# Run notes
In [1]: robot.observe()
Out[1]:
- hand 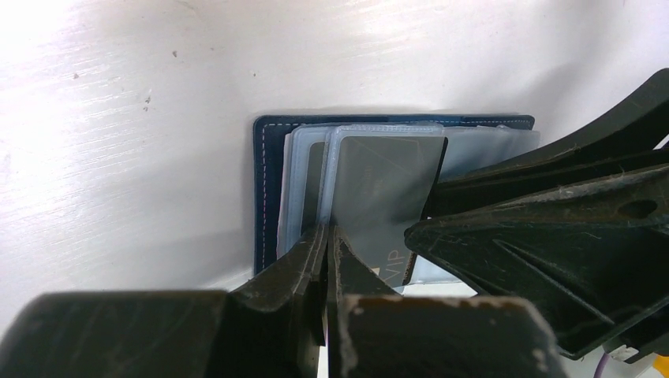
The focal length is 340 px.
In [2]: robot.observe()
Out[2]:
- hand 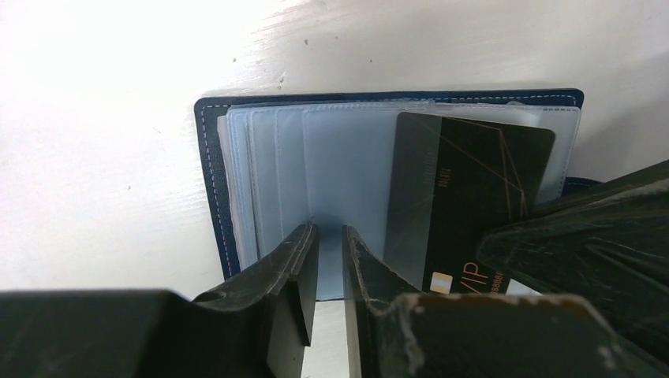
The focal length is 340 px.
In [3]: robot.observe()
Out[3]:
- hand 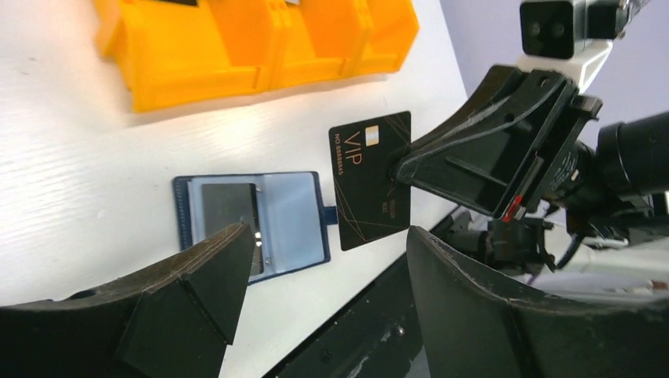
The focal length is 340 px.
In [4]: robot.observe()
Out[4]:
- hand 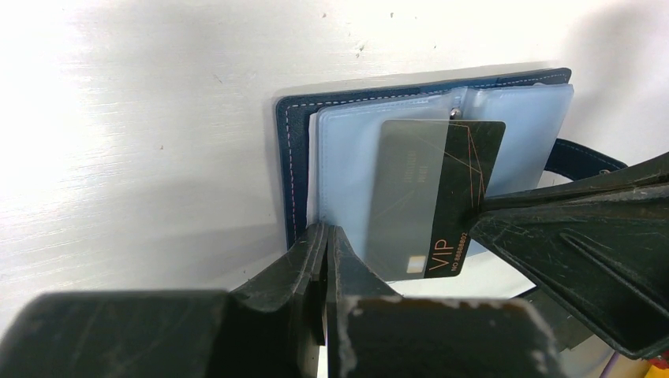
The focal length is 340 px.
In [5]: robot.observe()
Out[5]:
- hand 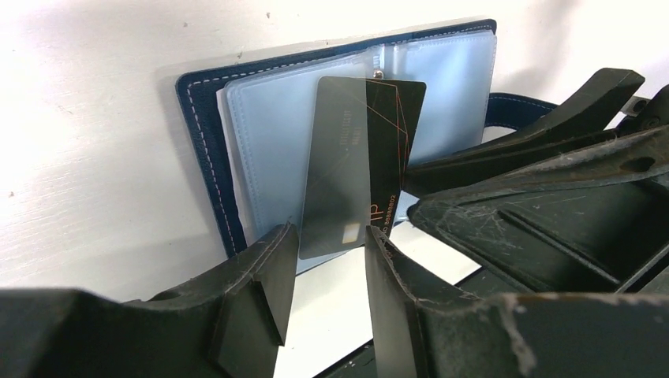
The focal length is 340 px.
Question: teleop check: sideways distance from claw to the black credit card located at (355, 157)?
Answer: Right 1.2 centimetres

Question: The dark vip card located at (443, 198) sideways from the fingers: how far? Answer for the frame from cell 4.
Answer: Right 5.2 centimetres

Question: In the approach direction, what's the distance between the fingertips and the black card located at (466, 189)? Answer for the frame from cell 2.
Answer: 1.1 centimetres

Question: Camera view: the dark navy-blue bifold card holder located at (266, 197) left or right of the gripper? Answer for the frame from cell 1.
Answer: Left

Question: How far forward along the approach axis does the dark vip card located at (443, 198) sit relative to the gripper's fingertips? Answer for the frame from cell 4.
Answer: 1.5 centimetres

